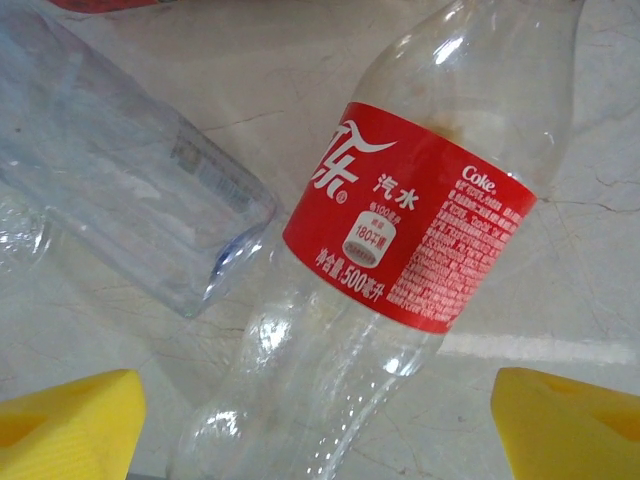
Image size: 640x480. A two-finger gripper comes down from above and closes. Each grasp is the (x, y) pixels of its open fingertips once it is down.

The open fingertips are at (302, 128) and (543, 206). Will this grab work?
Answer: Yes

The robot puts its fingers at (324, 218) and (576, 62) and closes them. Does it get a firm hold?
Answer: No

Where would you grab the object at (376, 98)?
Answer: [[298, 128], [537, 232]]

